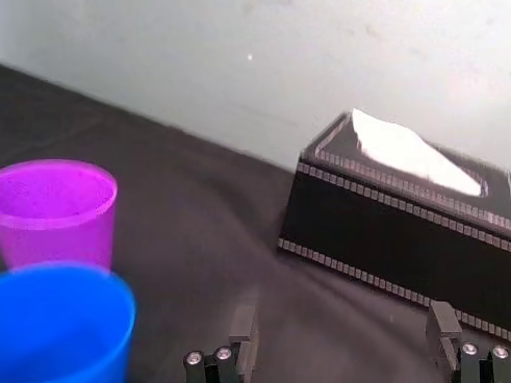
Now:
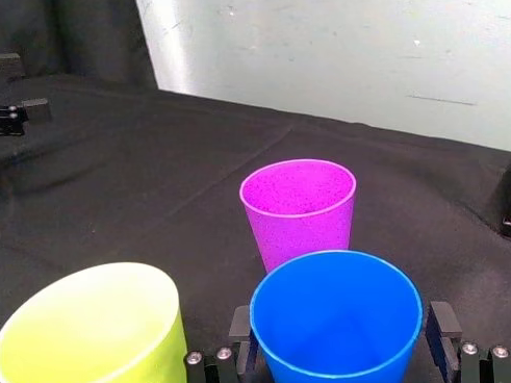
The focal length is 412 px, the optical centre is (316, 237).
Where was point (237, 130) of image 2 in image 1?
[31, 110]
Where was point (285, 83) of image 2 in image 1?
[113, 65]
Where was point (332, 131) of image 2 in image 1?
[143, 130]
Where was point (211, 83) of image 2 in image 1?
[21, 43]
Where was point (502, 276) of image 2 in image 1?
[263, 292]
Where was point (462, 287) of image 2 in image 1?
[225, 301]
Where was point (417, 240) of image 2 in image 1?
[197, 253]
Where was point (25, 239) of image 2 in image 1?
out of view
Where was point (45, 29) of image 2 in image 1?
out of view
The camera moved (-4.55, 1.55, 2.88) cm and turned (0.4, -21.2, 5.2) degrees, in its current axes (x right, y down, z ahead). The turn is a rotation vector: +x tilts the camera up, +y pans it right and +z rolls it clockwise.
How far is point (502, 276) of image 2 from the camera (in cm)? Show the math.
In image 1: (263, 292)
Lens distortion: small
With the camera's turn undone = (263, 292) rotated by (-0.4, 21.2, -5.2) degrees = (423, 294)
Shift in x = 423 - 502 = -79 px
Pixels from centre = 423 - 316 = 107 px
Depth = (focal length · move right - pixels from centre · move ahead) / shift = (412 · (-4.55) - 107 · 2.88) / (-79) = (-1874.6 - 308.16) / (-79) = -2182.76 / (-79) = 27.6 cm
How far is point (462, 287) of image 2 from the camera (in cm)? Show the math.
In image 1: (225, 301)
Lens distortion: small
With the camera's turn undone = (225, 301) rotated by (-0.4, 21.2, -5.2) degrees = (385, 304)
Shift in x = 385 - 462 = -77 px
Pixels from centre = 385 - 316 = 69 px
Depth = (focal length · move right - pixels from centre · move ahead) / shift = (412 · (-4.55) - 69 · 2.88) / (-77) = (-1874.6 - 198.72) / (-77) = -2073.32 / (-77) = 26.9 cm
